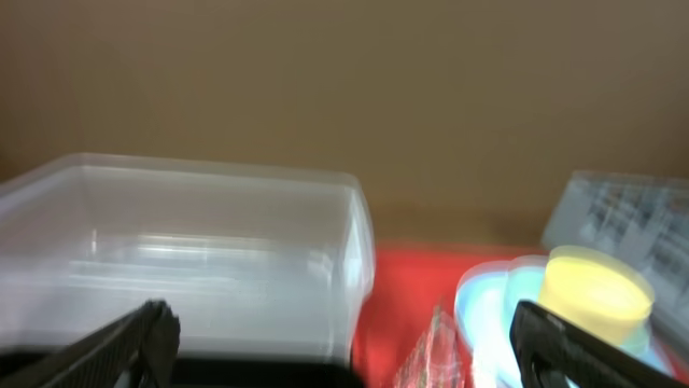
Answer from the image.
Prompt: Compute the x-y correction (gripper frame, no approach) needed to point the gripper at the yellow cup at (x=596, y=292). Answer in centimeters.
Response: 20.6 right, 12.3 down

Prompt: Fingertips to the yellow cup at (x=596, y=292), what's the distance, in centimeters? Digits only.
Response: 28.2

